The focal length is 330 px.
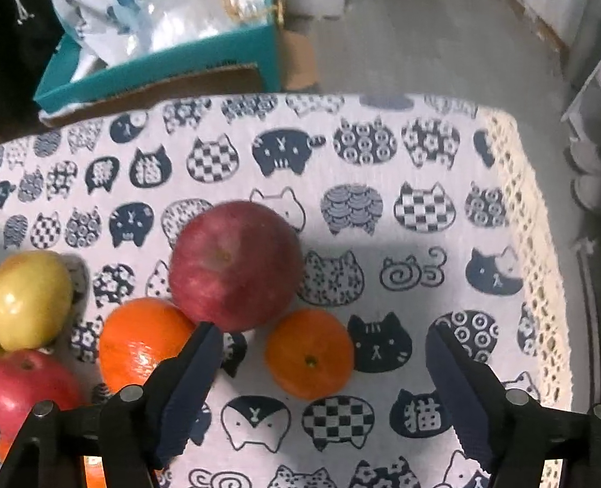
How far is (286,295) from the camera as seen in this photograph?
15.8 centimetres

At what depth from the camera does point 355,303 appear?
7.66 inches

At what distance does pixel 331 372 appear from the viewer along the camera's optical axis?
15.0 cm

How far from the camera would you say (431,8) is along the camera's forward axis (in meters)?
0.927

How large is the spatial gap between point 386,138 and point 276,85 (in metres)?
0.267

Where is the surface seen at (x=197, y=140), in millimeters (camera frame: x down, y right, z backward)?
(-75, -76, -224)

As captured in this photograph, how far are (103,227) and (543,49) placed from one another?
1448mm

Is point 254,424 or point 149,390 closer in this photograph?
point 149,390

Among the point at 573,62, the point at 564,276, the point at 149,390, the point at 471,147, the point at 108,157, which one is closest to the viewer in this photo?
the point at 149,390

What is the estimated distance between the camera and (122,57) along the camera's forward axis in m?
0.356

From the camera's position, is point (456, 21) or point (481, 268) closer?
point (481, 268)

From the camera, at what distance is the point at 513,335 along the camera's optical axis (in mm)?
157

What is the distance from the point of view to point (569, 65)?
0.739 metres

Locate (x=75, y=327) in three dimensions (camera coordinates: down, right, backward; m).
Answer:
(0.062, -0.170, -0.202)

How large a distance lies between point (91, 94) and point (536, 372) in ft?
1.733

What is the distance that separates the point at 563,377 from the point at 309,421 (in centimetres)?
15.9

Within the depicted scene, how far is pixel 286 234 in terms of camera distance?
0.159 metres

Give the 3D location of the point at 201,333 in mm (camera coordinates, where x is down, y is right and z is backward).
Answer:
(29, -33, -103)

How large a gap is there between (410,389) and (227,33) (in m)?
0.384

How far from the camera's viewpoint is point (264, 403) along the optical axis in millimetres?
179

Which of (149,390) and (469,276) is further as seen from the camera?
(469,276)

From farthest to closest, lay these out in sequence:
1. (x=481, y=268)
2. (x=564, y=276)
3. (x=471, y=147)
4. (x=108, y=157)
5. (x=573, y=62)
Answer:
(x=573, y=62) → (x=564, y=276) → (x=108, y=157) → (x=471, y=147) → (x=481, y=268)

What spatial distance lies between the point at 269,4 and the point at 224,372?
398 mm
